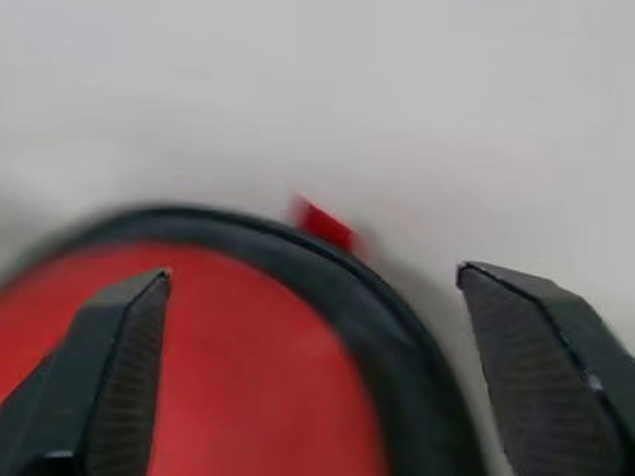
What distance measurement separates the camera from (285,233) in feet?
0.59

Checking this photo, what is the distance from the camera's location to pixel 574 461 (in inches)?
2.82

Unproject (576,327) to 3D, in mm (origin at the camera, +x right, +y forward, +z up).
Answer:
(31, 77, -11)

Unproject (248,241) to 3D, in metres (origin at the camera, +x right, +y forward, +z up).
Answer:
(-0.021, 0.181, -0.001)

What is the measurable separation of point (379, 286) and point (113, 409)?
101mm

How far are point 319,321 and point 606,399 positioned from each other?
90mm

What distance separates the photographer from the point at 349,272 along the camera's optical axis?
0.552ft

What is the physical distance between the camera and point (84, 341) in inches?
2.81

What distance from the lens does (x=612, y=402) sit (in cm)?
6.7

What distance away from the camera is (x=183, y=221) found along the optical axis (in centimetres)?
19.1

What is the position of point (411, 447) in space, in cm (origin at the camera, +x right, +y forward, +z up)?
(2.0, 12.9, -4.4)

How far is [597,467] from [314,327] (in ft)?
0.29

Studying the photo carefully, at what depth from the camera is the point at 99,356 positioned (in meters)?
0.07

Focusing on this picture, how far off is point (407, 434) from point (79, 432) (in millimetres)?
86

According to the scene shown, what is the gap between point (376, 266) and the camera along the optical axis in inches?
7.51

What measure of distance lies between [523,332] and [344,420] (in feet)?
0.20

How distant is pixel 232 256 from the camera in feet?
0.58
